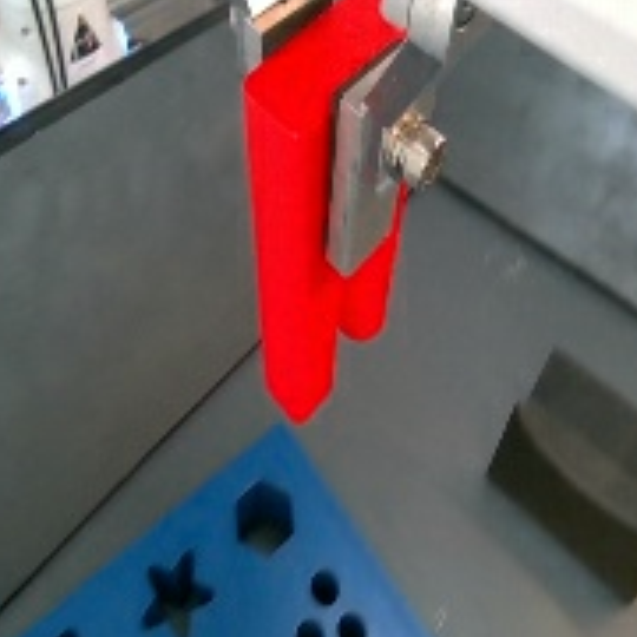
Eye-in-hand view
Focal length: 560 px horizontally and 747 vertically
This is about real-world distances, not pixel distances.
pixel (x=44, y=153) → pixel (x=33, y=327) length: 3.9 in.
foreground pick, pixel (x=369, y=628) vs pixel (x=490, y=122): Pixel (x=369, y=628).
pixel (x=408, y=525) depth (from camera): 17.4 in.
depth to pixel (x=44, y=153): 16.0 in.
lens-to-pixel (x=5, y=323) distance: 15.2 in.
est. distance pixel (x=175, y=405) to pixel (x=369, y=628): 8.4 in.
